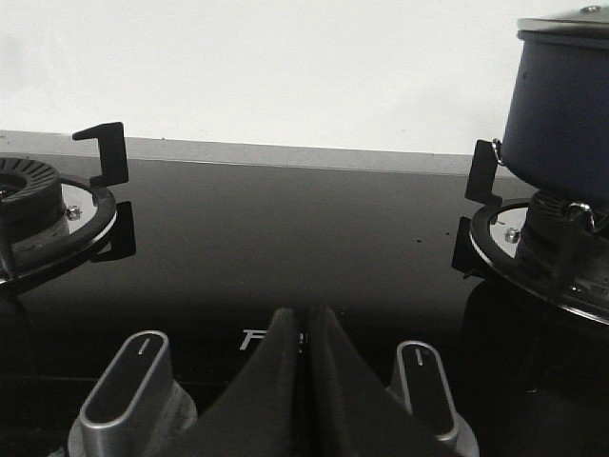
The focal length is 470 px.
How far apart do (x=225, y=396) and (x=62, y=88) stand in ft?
1.84

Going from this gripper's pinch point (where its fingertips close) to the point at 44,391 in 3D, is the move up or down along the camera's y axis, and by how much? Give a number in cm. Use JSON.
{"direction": "down", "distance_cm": 4.4}

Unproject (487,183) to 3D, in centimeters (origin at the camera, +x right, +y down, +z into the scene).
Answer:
(14.5, -2.1, 37.4)

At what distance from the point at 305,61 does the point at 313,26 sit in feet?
0.12

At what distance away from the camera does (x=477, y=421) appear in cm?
19.8

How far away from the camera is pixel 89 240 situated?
32.3cm

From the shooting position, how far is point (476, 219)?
35.7 cm

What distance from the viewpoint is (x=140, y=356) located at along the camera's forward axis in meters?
0.15

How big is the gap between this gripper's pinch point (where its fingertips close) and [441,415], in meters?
0.04

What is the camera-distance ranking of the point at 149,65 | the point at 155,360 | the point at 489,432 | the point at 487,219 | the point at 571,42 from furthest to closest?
the point at 149,65
the point at 487,219
the point at 571,42
the point at 489,432
the point at 155,360

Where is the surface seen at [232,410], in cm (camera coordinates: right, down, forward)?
(-1.1, 3.0, 7.1)

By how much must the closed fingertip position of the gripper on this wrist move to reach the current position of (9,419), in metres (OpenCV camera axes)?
(-0.117, 0.050, 0.071)

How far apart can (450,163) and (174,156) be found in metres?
0.30

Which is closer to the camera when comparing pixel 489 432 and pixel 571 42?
pixel 489 432

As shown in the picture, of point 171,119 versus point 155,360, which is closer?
point 155,360

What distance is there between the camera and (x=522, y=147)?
286 mm

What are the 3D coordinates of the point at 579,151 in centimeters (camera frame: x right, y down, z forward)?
(14.4, -3.0, 24.8)

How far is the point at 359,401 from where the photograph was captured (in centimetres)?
7.5

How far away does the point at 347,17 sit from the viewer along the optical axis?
0.51 metres

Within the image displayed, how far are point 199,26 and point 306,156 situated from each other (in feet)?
0.60

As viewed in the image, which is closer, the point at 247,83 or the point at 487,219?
the point at 487,219

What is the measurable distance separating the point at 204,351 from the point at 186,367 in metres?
0.01

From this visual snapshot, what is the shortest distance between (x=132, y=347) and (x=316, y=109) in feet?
1.41

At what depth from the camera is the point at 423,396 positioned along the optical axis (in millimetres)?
123

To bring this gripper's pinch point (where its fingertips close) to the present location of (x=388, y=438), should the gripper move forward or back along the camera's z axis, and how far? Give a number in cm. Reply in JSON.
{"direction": "back", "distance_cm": 5.1}

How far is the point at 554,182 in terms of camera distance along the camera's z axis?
263 millimetres

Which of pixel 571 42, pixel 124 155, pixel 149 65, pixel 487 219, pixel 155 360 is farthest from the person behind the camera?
pixel 149 65
